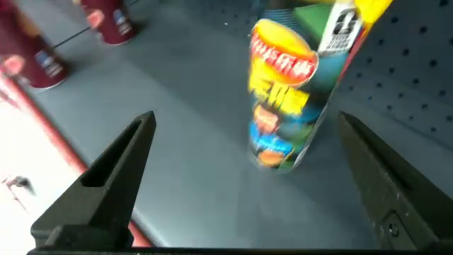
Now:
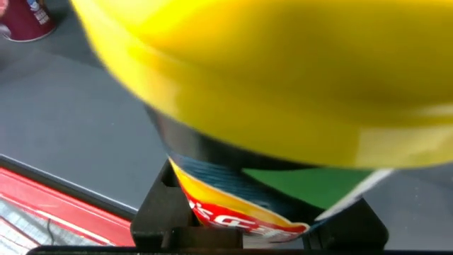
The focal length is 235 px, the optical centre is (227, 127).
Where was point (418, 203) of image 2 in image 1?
out of view
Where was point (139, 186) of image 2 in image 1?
[137, 196]
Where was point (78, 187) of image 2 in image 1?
hidden
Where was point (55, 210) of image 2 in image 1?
hidden
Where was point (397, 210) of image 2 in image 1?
out of view
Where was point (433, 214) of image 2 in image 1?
out of view
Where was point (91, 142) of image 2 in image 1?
hidden
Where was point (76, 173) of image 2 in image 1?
hidden
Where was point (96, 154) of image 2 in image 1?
hidden
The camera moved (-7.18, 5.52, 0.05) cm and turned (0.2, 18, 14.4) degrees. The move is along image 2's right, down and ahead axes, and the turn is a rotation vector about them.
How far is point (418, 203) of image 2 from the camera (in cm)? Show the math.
Match in image 1: out of view, so can't triangulate
Depth ≈ 23.8 cm
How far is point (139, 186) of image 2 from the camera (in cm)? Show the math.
Match in image 1: (137, 196)
Lens distortion: small
Without the rotation = (137, 196) rotated by (-0.2, -18, -14.4) degrees = (64, 244)
Shift in x = 64 - 139 = -75 px
Pixels from centre = 64 - 227 = -163 px
Depth = (focal length · move right - pixels from centre · move ahead) / shift = (235 · (-7.18) - (-163) · 0.05) / (-75) = (-1687.3 - (-8.15)) / (-75) = -1679.15 / (-75) = 22.4 cm
